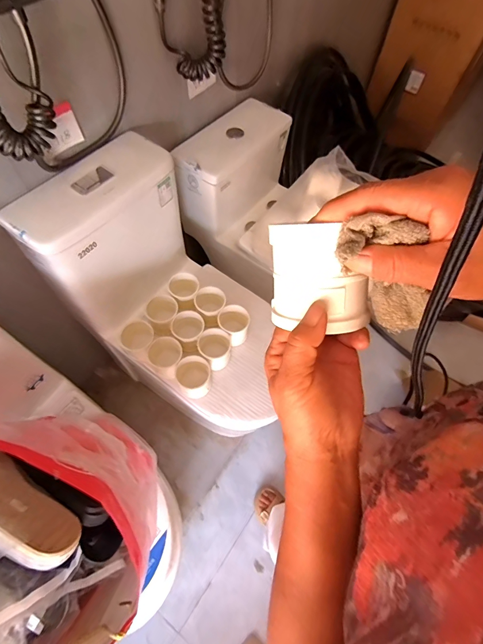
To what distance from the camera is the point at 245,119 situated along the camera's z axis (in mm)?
1108

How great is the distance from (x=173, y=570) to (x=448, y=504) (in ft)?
2.250

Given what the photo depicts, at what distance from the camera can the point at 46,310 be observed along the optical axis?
1.006 m

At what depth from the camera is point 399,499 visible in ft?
0.733

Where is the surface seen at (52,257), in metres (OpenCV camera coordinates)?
(-0.381, -0.130, 0.668)

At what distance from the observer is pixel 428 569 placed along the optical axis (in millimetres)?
188

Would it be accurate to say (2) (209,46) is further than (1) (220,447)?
No

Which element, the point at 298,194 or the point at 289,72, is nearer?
the point at 298,194

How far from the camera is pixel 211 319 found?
0.899 metres

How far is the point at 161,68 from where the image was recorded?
839 mm

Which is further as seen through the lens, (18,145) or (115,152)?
(115,152)

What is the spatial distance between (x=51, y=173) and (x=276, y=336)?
0.691 metres

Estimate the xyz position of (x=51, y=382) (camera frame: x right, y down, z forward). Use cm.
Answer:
(-47.4, 15.1, 82.8)

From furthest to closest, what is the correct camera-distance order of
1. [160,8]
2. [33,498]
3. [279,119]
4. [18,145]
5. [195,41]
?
[279,119] > [195,41] > [160,8] > [18,145] > [33,498]

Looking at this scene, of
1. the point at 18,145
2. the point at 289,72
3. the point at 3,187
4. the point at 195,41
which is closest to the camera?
the point at 18,145

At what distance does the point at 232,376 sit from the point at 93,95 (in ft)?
2.348

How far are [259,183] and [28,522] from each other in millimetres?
1212

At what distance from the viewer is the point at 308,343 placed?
0.776ft

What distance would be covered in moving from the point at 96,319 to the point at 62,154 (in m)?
0.393

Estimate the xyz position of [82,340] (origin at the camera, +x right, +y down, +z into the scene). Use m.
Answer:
(-0.602, 0.069, 1.256)

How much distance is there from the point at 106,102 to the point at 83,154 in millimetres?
128

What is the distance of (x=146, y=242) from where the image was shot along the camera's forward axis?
0.957m

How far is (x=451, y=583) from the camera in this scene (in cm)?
17.6
